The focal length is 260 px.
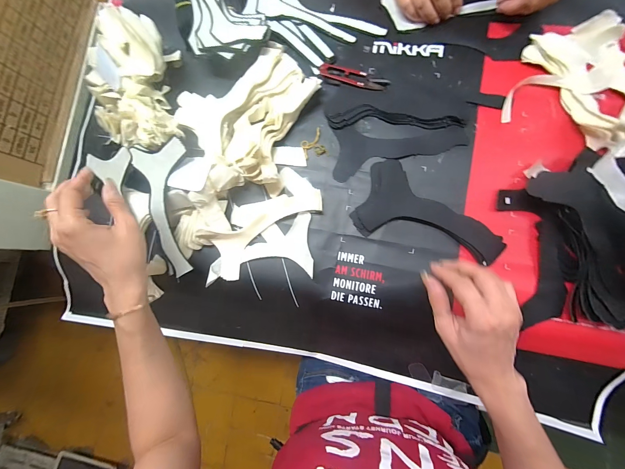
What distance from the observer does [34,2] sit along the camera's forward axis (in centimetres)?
39.0

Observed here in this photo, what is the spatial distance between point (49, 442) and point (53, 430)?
59 millimetres

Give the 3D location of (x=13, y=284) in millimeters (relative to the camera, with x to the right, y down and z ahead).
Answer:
(-1215, 201, 1069)

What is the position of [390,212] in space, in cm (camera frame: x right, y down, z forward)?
(10.9, -3.1, 37.0)

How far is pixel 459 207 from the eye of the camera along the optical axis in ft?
1.176

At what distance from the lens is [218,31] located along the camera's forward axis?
14.61 inches

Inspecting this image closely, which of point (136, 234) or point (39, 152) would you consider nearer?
point (136, 234)

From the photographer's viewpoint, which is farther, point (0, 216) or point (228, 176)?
point (0, 216)

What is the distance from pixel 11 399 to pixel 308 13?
195.0cm

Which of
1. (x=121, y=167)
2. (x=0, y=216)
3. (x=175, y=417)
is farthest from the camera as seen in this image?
(x=0, y=216)

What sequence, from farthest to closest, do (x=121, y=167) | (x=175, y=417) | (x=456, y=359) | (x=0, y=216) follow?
(x=0, y=216)
(x=121, y=167)
(x=175, y=417)
(x=456, y=359)

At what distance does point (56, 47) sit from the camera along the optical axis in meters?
0.428

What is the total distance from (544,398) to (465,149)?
1.214ft

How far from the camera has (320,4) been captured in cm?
41.0

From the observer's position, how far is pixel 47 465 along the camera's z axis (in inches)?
44.43

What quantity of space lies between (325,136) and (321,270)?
0.196m

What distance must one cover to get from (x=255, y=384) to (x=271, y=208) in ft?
3.371

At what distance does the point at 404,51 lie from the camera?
1.297 ft

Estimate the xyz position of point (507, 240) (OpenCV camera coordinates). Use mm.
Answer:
(261, 8, 351)

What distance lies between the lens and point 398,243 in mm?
370

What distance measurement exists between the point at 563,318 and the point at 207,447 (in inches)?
50.79

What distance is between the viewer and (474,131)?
36.7 cm

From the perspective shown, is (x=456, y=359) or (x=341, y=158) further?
(x=341, y=158)
